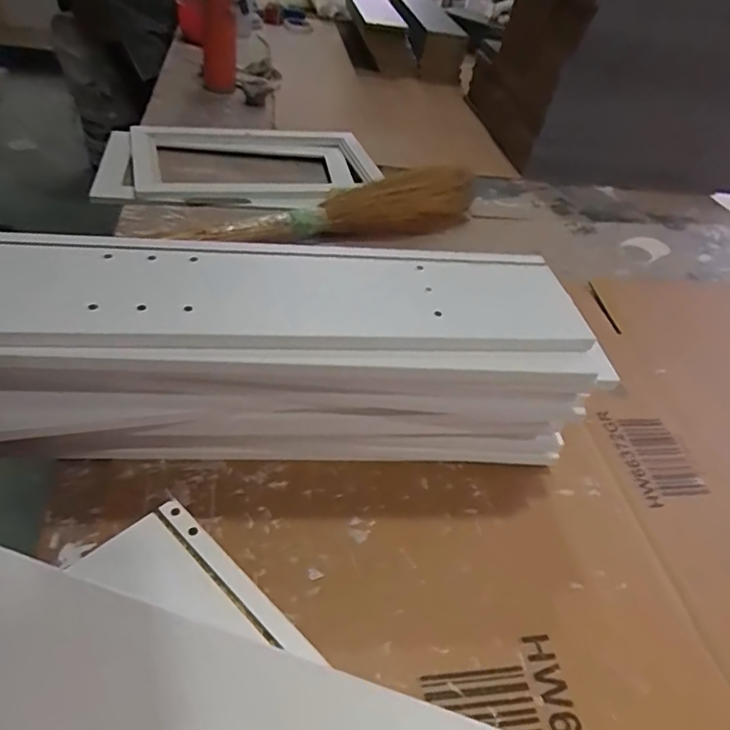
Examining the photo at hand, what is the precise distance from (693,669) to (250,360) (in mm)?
430

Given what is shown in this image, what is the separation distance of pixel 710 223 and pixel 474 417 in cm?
86.2

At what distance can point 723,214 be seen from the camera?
1125 millimetres

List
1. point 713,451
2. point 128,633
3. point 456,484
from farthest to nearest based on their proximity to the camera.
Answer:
point 713,451 → point 456,484 → point 128,633

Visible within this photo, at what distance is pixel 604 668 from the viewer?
0.451 metres

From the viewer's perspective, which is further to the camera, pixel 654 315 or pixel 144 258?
pixel 654 315

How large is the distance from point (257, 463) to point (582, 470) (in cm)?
33.0

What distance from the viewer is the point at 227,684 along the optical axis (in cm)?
26.2

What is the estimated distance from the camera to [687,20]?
99.6 centimetres

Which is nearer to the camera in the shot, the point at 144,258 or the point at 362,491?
the point at 144,258

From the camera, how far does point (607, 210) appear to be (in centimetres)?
107.6

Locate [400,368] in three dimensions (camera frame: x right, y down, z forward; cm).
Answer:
(2.7, 0.3, 42.8)

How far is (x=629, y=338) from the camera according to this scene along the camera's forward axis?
758 mm

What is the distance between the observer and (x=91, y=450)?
50.6 centimetres

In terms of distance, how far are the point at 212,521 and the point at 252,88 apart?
1044mm

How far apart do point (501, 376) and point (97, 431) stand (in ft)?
1.040

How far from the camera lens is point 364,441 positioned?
20.89 inches

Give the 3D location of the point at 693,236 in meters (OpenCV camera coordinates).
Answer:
(0.583, -0.229, 1.025)

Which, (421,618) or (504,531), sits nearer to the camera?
(421,618)

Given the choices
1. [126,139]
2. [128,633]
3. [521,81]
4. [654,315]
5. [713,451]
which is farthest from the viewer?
[521,81]

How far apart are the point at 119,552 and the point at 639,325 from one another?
0.704 m

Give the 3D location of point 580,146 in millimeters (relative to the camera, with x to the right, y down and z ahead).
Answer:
(429, -436, 1146)

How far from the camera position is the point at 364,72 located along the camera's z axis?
1.463 m
